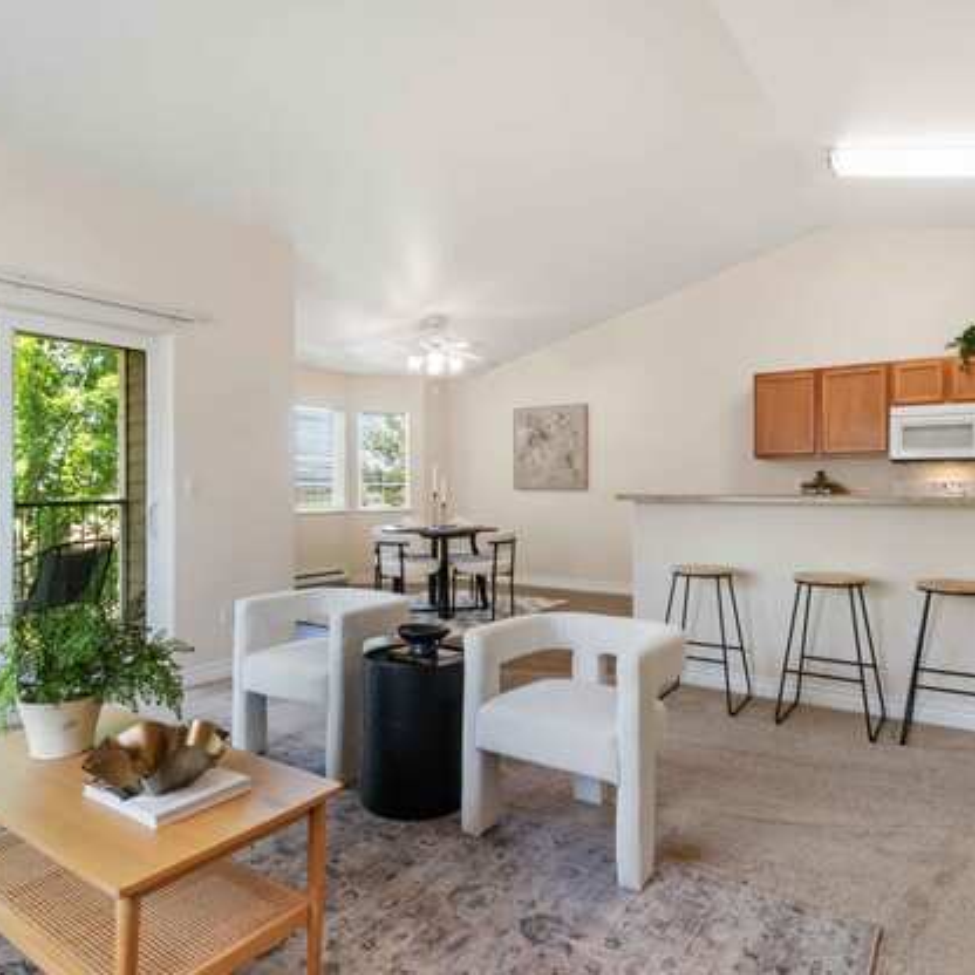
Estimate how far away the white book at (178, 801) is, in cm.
161.0
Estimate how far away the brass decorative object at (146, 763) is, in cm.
164.7
